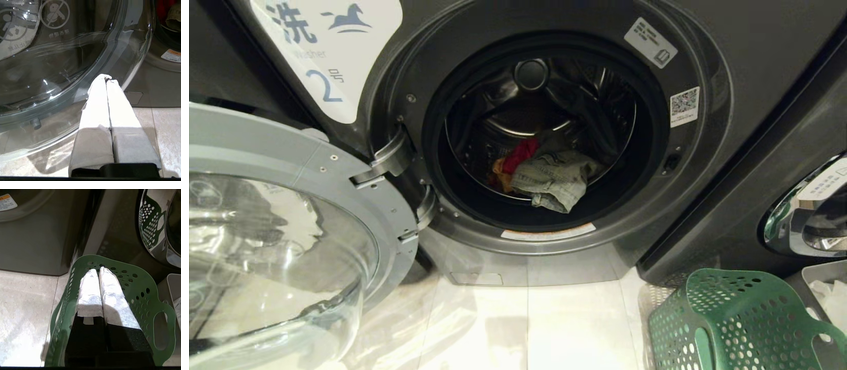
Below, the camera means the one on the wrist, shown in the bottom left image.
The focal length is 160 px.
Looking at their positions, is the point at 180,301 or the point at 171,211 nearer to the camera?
the point at 171,211

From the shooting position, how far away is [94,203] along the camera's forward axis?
45.9 centimetres

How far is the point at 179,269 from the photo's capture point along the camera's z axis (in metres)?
0.583

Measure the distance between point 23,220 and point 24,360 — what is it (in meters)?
0.482

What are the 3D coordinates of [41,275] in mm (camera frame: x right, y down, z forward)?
(-233, -20, 765)

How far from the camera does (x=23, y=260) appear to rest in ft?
2.154

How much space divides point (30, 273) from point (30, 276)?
14 millimetres

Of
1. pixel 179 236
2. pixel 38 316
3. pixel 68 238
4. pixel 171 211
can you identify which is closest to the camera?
pixel 171 211

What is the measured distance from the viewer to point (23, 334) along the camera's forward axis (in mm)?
617

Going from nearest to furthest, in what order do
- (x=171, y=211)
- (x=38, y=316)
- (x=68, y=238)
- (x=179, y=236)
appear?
(x=171, y=211) < (x=179, y=236) < (x=68, y=238) < (x=38, y=316)

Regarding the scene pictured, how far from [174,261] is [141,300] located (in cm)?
17.0

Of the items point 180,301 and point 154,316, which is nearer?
point 154,316

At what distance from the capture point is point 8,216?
1.544 feet

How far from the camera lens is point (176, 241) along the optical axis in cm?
49.1

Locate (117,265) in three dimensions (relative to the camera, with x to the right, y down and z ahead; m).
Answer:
(0.084, -0.045, 0.524)

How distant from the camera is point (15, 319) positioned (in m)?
0.636

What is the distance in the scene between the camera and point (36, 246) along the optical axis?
1.919 ft

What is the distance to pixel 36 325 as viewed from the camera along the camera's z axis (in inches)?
25.49

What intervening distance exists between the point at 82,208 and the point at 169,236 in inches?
10.38

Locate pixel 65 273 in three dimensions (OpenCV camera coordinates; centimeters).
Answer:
(-12.4, -3.0, 79.6)

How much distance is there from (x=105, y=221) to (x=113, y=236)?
61 mm

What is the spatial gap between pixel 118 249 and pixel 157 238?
0.433 feet

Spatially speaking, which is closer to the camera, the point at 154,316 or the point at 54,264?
the point at 154,316
